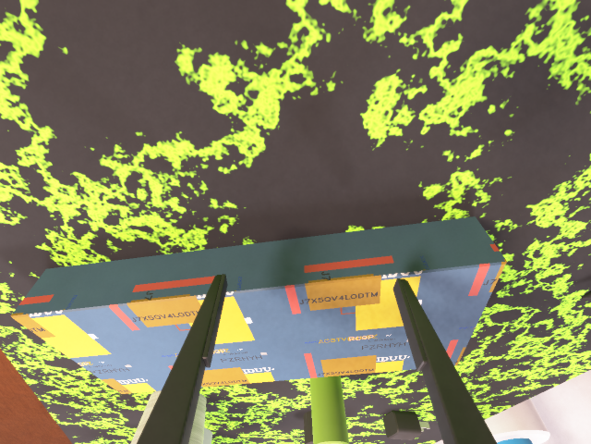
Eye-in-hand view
For alignment with the box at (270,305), the direction of travel is left.
Taken left-right from the claw, the cylinder is located 1.9cm right.
To reach the plug, the hand has to go right.
Relative to my fingers, the spot at (114,291) is on my left.
